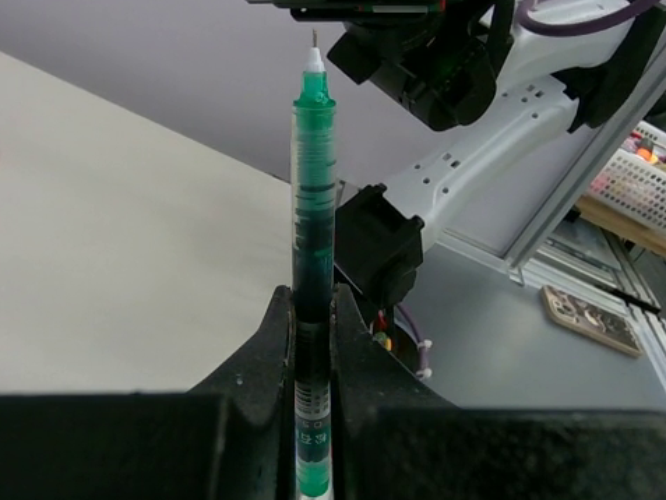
Q: Checking: how far is the spot at (384, 199) from my camera right now? [centimeters] Just the number.
A: 47
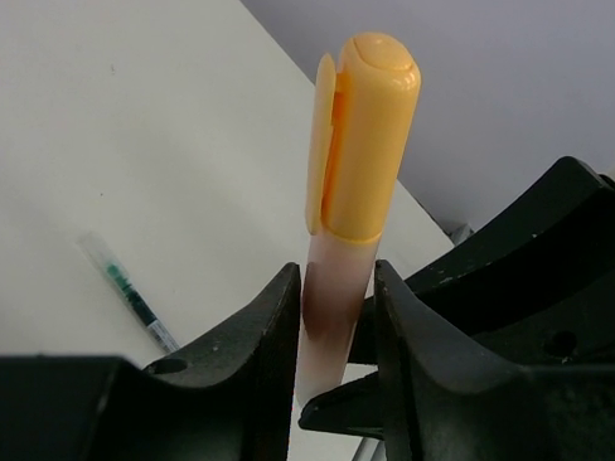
Q: Checking: how far is the spot at (71, 5) from my camera right now? [centimeters] Just the number.
A: 50
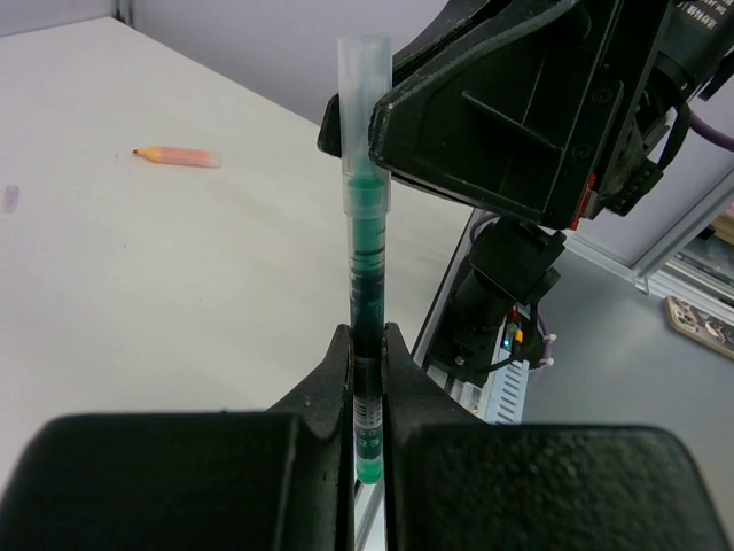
Q: Checking: how far is the spot at (158, 385) from my camera right now? [centimeters] Just the number.
A: 37
